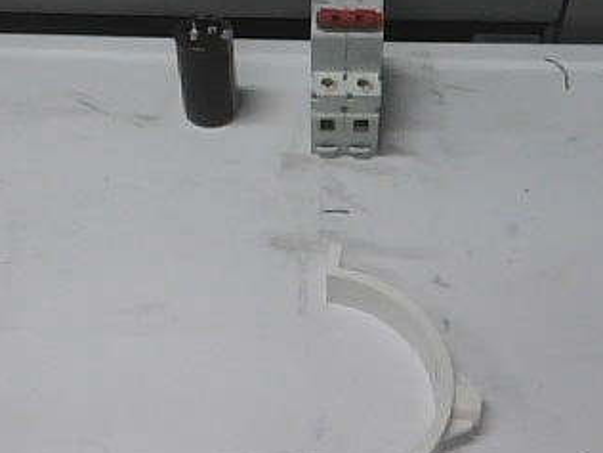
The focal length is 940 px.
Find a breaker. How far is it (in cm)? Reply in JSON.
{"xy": [348, 4], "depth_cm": 45.9}
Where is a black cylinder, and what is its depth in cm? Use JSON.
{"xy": [205, 37], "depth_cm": 47.4}
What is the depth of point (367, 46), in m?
0.458
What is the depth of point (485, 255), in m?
0.459
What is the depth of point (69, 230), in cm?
47.0
